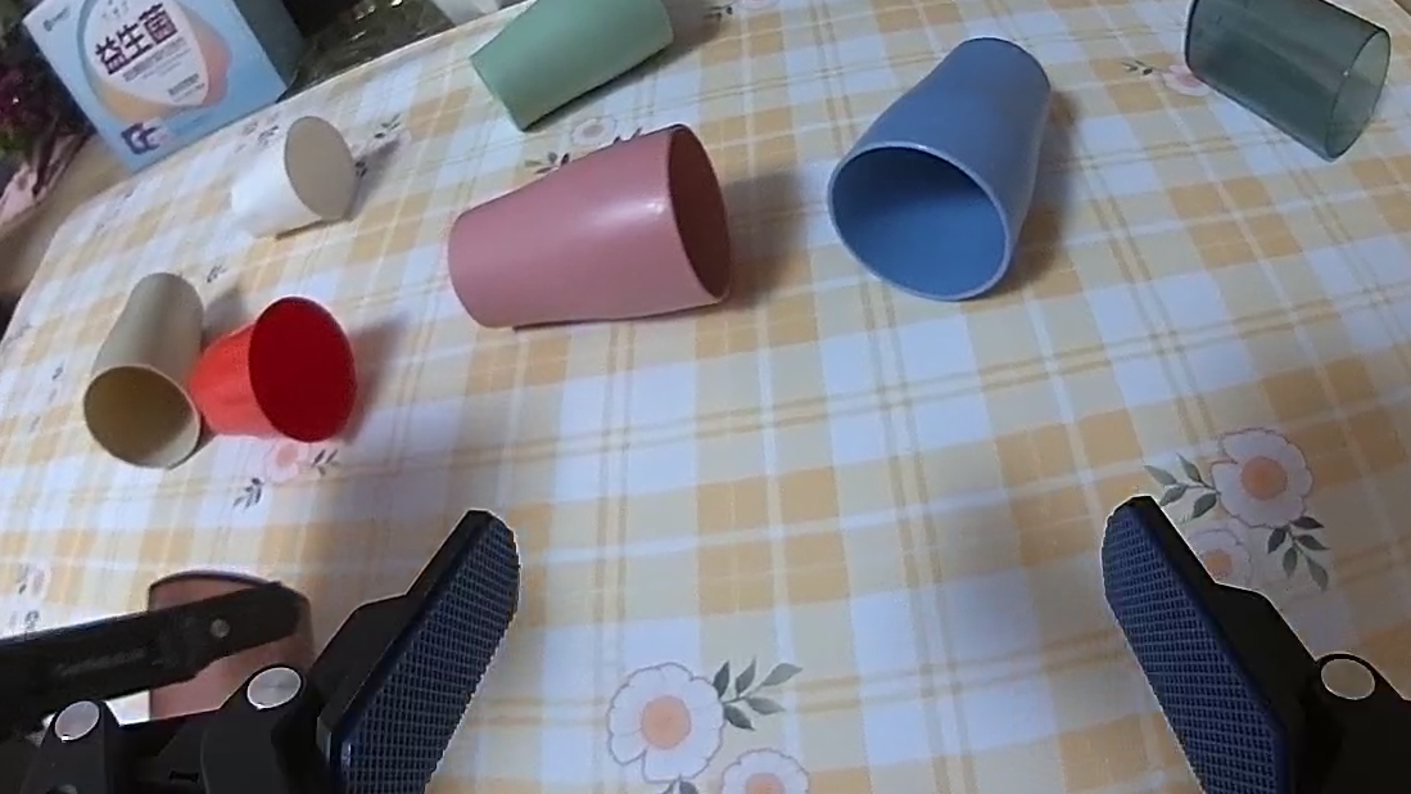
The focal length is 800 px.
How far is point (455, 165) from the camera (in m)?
0.431
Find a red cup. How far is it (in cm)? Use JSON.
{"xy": [284, 377], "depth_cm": 29.7}
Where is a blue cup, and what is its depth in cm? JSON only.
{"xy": [932, 192], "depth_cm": 32.6}
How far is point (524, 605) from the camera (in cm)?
25.5
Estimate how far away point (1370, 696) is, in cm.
6.2
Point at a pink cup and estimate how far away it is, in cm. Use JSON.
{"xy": [625, 231], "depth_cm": 28.0}
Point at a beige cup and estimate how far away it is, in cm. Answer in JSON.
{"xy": [141, 418], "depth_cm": 32.6}
